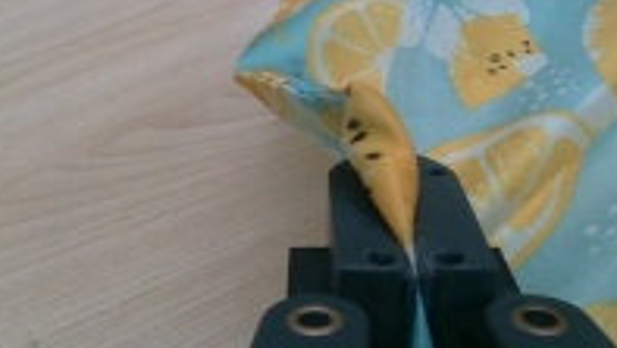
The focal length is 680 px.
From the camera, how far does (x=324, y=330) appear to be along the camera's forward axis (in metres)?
0.071

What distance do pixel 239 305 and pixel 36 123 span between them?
0.347 feet

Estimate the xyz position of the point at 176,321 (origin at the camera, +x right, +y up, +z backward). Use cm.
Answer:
(-3.9, -4.4, -20.4)

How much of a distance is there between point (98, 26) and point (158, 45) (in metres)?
0.028

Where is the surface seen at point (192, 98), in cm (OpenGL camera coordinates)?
(-4.3, 2.8, -25.5)

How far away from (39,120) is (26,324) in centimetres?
8.0

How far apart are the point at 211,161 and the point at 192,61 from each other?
50 mm

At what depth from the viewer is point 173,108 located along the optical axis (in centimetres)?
25.2

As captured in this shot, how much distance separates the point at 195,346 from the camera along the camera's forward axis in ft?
0.654

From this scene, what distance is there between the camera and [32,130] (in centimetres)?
24.7

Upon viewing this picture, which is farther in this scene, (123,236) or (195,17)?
(195,17)

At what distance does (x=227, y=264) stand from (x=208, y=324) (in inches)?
0.80

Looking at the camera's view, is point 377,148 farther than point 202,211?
No

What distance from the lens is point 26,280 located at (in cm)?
21.1

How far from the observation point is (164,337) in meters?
0.201

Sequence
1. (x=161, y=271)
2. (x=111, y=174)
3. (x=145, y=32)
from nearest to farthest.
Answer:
1. (x=161, y=271)
2. (x=111, y=174)
3. (x=145, y=32)

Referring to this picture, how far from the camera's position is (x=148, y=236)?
8.69 inches

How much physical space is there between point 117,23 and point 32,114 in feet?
0.176

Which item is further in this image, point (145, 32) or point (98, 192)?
point (145, 32)

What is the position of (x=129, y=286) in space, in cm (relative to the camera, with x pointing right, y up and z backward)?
(-5.5, -3.5, -21.0)

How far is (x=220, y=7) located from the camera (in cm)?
28.4

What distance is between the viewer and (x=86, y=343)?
200 mm

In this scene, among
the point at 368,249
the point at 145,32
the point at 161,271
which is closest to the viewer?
the point at 368,249
